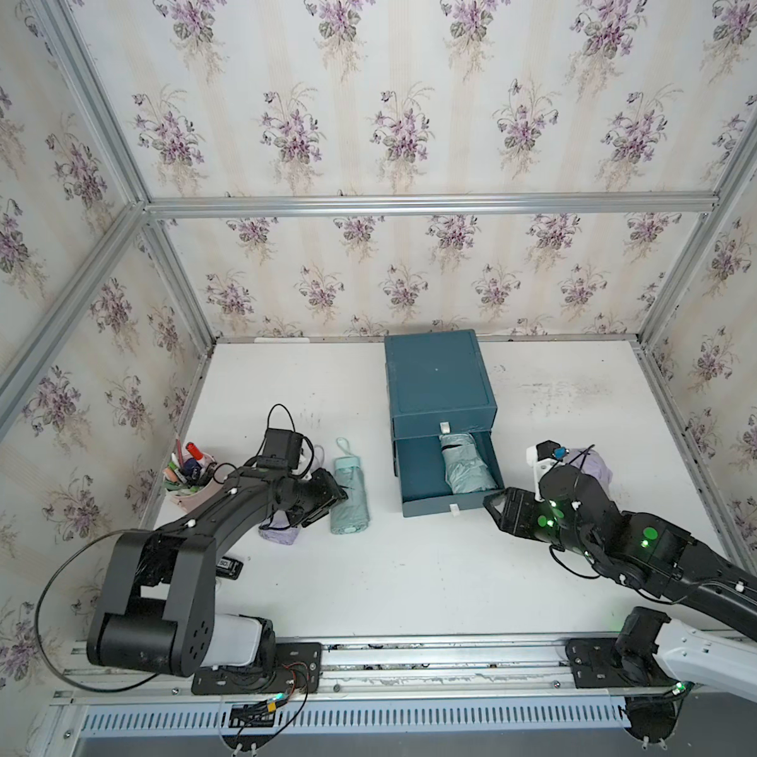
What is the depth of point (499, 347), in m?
1.284
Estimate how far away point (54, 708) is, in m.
0.719
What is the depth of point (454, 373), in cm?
86.5
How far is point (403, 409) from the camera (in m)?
0.810
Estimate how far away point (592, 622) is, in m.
0.812
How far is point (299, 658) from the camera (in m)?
0.751
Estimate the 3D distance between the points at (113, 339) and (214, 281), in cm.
29.4
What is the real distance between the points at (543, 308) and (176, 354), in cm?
93.8
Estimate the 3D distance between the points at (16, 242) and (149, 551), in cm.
53.0
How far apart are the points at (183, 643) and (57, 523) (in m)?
0.494
